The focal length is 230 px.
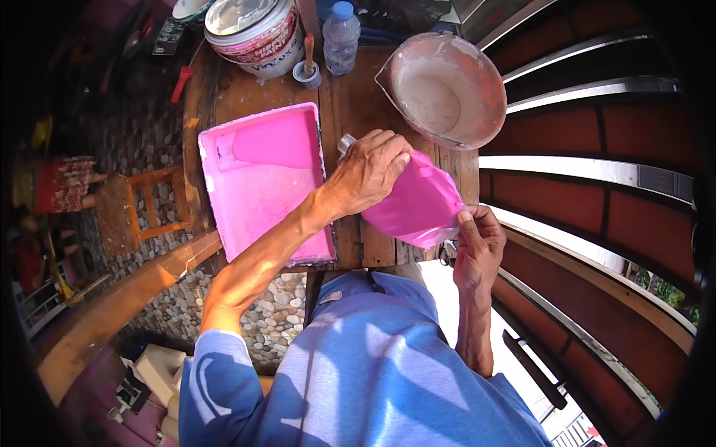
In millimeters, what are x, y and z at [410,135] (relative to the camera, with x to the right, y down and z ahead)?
(119, -218, 494)

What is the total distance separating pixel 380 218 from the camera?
41.7 cm

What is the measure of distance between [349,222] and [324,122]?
0.246 meters

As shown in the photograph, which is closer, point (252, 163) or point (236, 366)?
point (236, 366)

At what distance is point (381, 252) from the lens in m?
0.568

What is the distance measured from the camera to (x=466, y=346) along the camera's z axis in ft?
0.956

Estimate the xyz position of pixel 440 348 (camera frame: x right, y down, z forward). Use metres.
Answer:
(0.111, 0.165, 0.272)

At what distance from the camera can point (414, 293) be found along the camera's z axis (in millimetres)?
501

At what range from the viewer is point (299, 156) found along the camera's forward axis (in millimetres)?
477

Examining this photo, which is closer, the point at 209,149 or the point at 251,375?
the point at 251,375

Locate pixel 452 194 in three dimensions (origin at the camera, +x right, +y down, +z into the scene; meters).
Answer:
(0.111, -0.041, 0.257)

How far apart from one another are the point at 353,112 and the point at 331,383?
522 millimetres

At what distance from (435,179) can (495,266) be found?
130 millimetres

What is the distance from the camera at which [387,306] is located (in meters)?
0.352

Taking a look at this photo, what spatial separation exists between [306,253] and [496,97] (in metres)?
0.549

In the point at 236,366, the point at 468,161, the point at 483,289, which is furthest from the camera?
the point at 468,161

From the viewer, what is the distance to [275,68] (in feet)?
1.298

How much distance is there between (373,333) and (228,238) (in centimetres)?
42.1

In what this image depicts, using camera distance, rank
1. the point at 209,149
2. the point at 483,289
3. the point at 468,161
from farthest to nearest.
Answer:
1. the point at 468,161
2. the point at 209,149
3. the point at 483,289

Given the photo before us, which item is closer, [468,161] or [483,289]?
[483,289]

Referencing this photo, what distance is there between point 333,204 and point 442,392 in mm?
249

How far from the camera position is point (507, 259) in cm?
26.7

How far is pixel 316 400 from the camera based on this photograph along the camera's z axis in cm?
17.1
